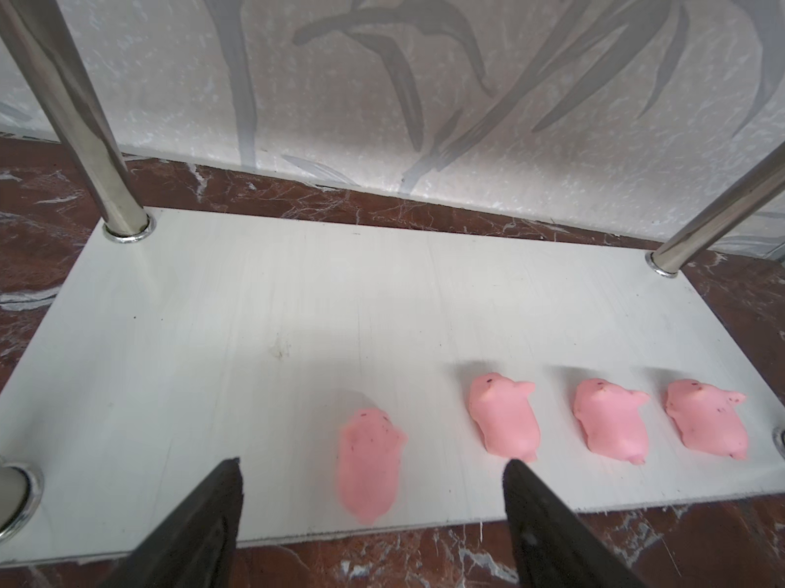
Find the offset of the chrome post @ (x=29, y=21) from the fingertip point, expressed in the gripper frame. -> Left 14.4 cm; up 12.1 cm; forward 11.3 cm.
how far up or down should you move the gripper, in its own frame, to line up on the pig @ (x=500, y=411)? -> Down 4.7 cm.
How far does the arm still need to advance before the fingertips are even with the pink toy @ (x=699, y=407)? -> 9.1 cm.
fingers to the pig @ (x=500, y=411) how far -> 11.0 cm.
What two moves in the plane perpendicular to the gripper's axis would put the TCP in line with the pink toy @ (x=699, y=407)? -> Right 20.5 cm; down 6.5 cm.
